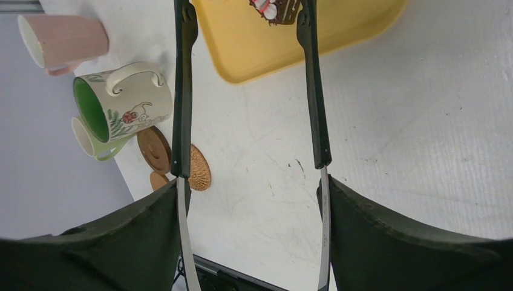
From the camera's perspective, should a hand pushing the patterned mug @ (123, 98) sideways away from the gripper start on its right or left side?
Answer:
right
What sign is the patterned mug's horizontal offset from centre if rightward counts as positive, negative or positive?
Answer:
negative
